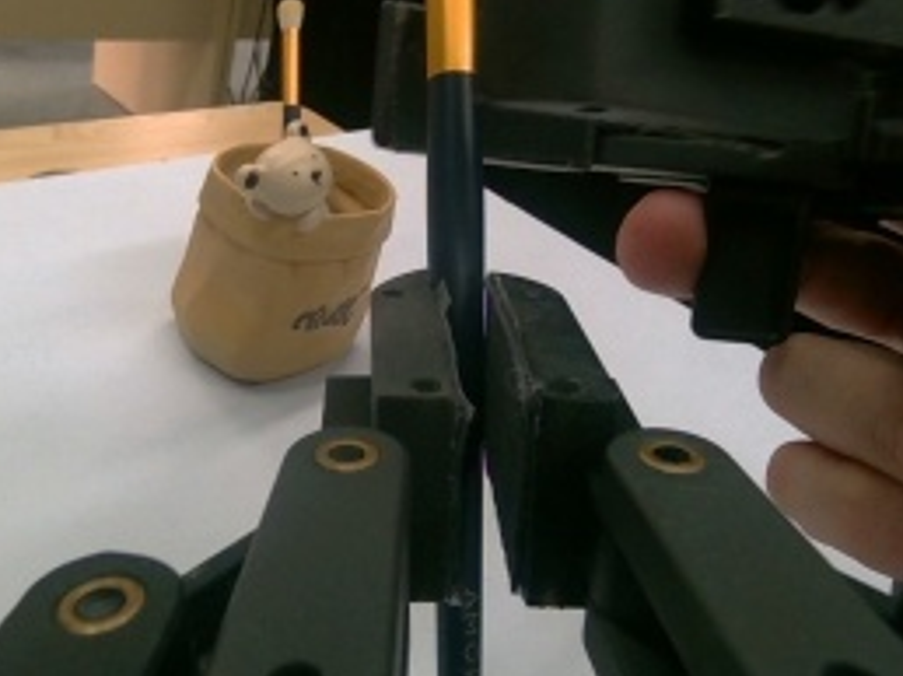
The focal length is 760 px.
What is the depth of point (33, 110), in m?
2.01
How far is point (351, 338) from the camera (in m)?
0.33
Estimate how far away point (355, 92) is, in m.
1.36
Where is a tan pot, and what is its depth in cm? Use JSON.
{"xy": [274, 281], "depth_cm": 28.4}
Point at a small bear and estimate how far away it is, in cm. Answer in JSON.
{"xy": [285, 183], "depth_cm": 25.8}
